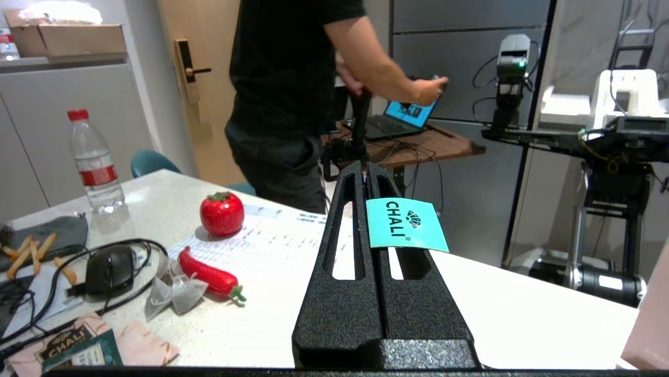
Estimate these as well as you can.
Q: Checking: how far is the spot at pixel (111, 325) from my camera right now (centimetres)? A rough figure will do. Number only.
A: 43
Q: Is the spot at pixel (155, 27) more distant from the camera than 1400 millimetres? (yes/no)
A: Yes
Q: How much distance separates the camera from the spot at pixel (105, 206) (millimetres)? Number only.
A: 698
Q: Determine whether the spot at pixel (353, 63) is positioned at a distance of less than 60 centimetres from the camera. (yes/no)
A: No
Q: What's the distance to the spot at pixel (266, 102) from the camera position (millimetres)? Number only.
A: 895
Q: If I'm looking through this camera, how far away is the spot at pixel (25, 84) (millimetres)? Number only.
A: 1443
